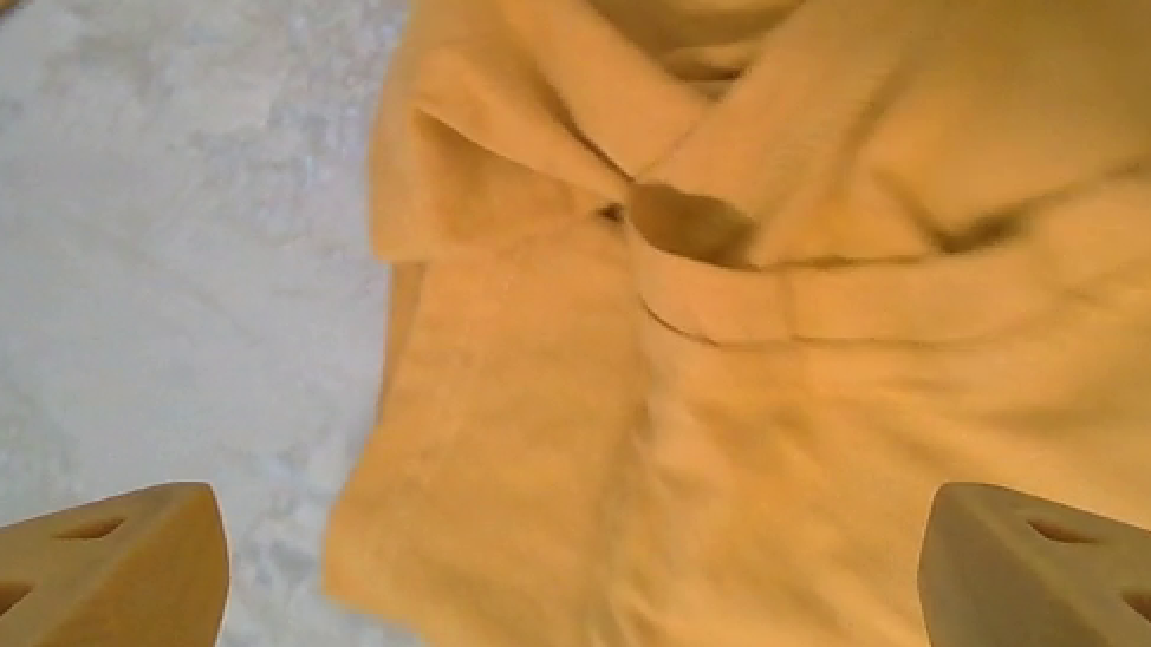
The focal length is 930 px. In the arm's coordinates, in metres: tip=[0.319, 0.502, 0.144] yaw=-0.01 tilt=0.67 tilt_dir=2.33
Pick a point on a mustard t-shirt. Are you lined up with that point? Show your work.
Mustard t-shirt: pixel (762, 412)
Spot straight below the gripper: (845, 353)
Offset right in the picture ~ -0.017 m
Offset up in the picture ~ -0.014 m
Picture right, in the arm's axes = (cos(yaw), sin(yaw)) = (cos(-0.01), sin(-0.01)) = (1.000, -0.010)
Picture up, in the arm's axes = (-sin(yaw), cos(yaw)) = (0.010, 1.000)
Move = offset right * picture right + offset up * picture up = -0.017 * (1.000, -0.010) + (-0.014) * (0.010, 1.000) = (-0.017, -0.014) m
Target = tip + move = (0.319, 0.502) + (-0.017, -0.014) = (0.302, 0.488) m
Length of the move = sqrt((-0.017)**2 + (-0.014)**2) = 0.022 m
Lined up (within 0.02 m)? 0.022 >= 0.02, so no
